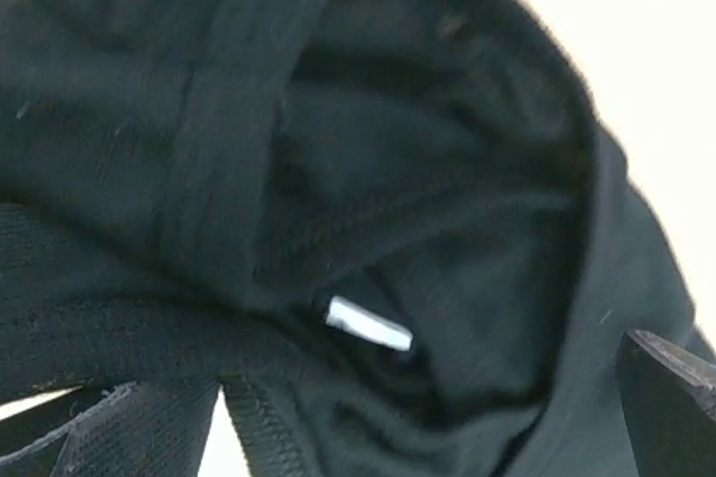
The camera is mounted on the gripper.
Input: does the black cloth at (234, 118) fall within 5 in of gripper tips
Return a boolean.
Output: True
